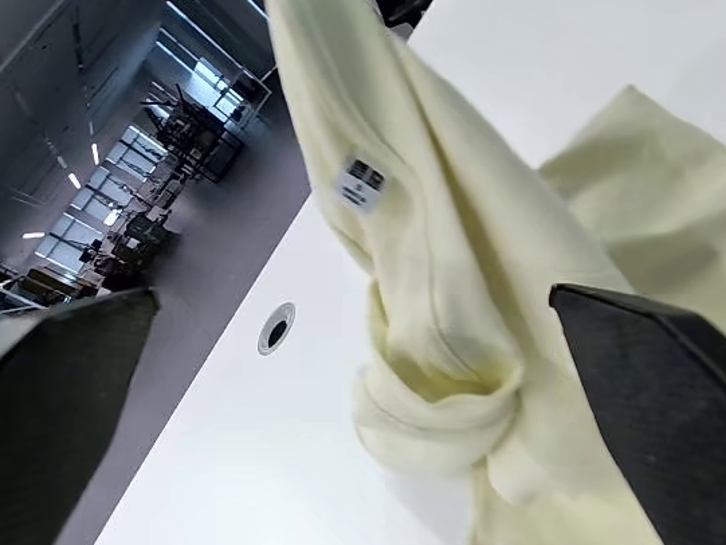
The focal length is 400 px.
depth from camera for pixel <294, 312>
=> 18.7 inches
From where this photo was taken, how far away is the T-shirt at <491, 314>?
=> 5.0 inches
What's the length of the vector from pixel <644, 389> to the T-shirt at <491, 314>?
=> 2.5 inches
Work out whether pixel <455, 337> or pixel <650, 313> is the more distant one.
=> pixel <455, 337>
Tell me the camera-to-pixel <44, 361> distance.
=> 2.5 inches
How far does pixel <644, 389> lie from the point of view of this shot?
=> 2.5 inches
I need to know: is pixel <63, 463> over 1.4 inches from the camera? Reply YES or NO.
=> YES
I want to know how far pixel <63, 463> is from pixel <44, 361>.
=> 0.7 inches
